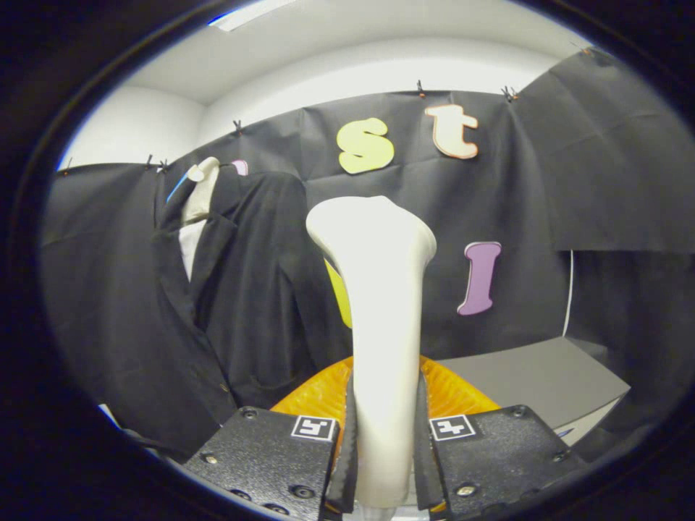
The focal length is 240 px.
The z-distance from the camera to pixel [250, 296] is 327 mm.
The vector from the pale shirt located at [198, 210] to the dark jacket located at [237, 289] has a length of 208 mm.
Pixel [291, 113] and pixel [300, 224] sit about 822 mm from each other.
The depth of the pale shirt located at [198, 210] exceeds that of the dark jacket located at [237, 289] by 51 mm.
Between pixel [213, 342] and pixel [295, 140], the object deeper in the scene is pixel [295, 140].
